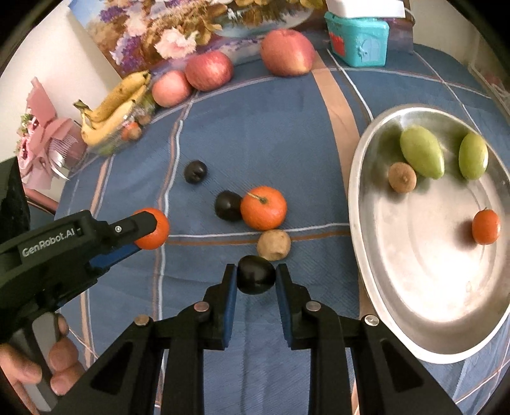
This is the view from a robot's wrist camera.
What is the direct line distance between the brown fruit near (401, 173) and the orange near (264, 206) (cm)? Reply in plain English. My estimate is 11.2 cm.
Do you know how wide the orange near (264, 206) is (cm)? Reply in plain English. About 3.5 cm, judging by the image.
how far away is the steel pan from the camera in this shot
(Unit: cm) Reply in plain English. It's 12.3 cm away.
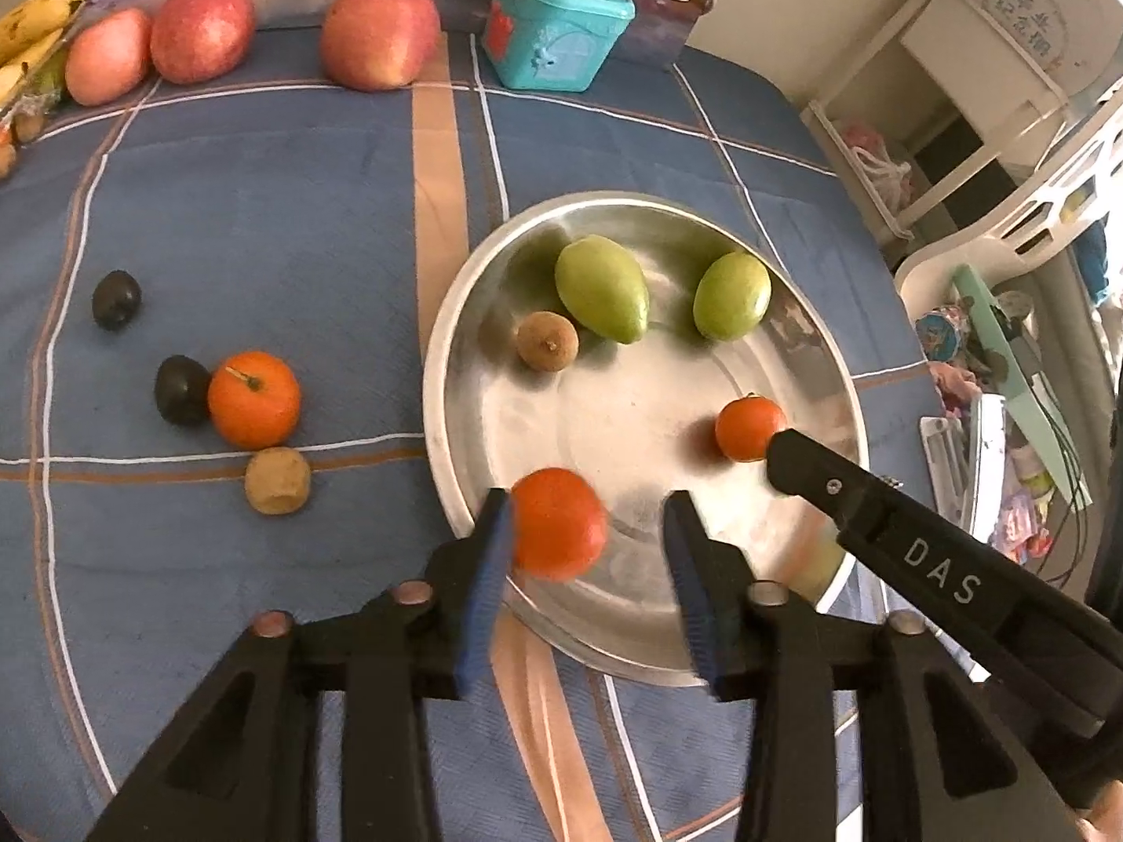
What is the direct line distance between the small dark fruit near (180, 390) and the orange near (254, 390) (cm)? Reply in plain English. My estimate is 3.3 cm.
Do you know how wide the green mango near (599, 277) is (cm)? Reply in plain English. About 4.6 cm, judging by the image.
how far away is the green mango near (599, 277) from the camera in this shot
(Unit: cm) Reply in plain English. It's 20.2 cm away.
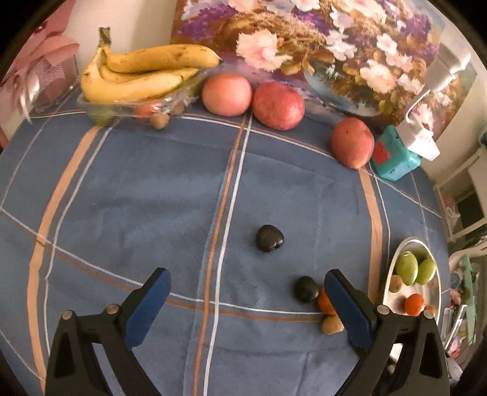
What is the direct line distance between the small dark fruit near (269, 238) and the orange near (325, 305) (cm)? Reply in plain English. My estimate is 8.7 cm.
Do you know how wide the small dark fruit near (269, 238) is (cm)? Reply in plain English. About 2.6 cm, judging by the image.
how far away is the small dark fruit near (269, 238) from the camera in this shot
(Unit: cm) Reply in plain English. It's 17.0 cm away.
